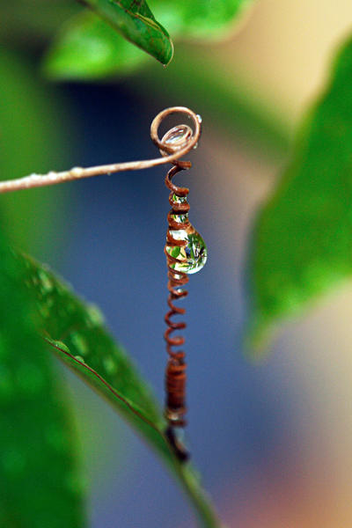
Prompt: The length of the spiral coil of tendril is what?
(1) 1.3 inches (2) 2.7 inches
Response: 1

Prompt: distance camera the spiral coil of tendril
(1) 3.6 inches (2) 1.7 inches
Response: 1

